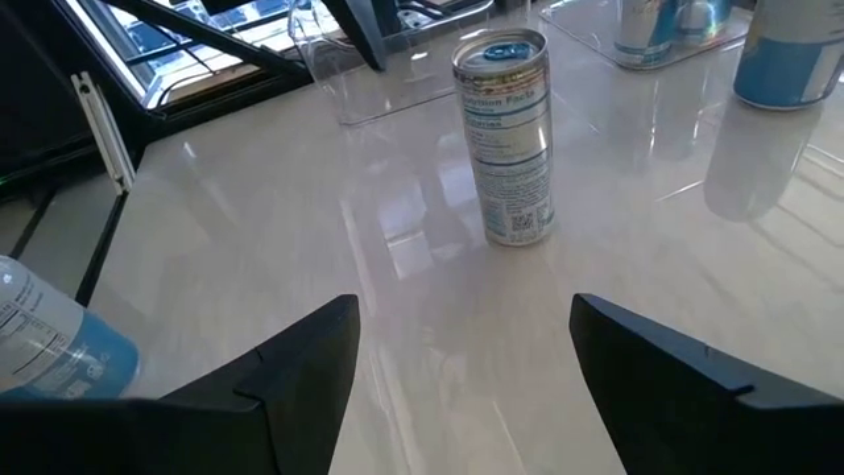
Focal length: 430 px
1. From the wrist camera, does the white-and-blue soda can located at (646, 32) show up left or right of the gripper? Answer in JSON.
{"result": "right"}
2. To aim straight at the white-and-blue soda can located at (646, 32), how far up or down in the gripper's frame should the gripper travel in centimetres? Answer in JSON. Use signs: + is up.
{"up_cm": 9.8}
